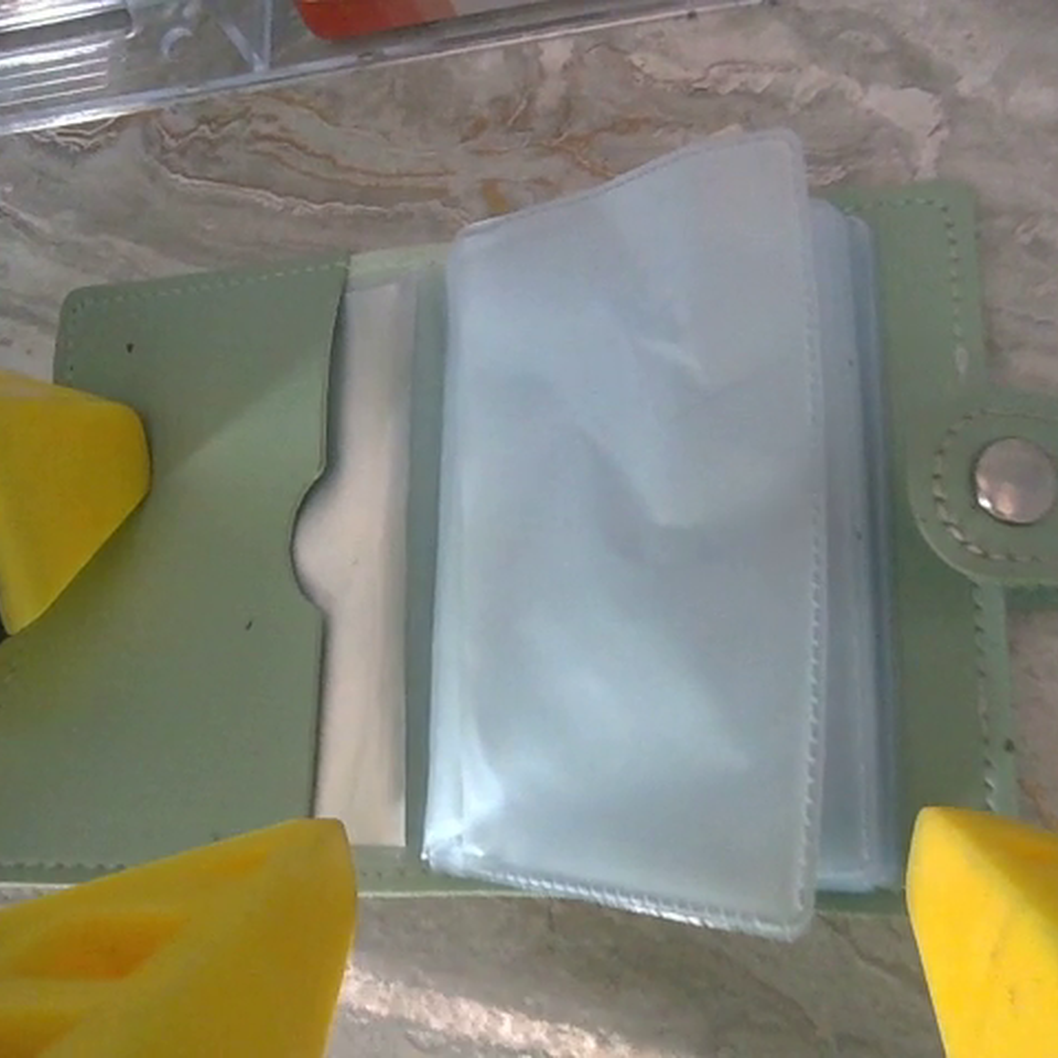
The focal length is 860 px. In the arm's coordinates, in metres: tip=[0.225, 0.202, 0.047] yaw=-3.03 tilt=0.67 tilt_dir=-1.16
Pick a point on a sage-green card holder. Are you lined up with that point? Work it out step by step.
Sage-green card holder: at (146, 726)
Spot straight below the gripper: (661, 833)
Error right in the picture ≈ -0.087 m
Error up in the picture ≈ 0.014 m
Picture right, in the arm's axes = (cos(yaw), sin(yaw)) = (cos(-3.03), sin(-3.03)) = (-0.994, -0.111)
Picture up, in the arm's axes = (-sin(yaw), cos(yaw)) = (0.111, -0.994)
Move = error right × picture right + error up × picture up = -0.087 × (-0.994, -0.111) + 0.014 × (0.111, -0.994) = (0.088, -0.004) m
Goal = tip + move = (0.225, 0.202) + (0.088, -0.004) = (0.313, 0.198) m
Length of the move = √(0.088² + (-0.004)²) = 0.088 m
Lined up (within 0.02 m)? 0.088 ≥ 0.02, so no
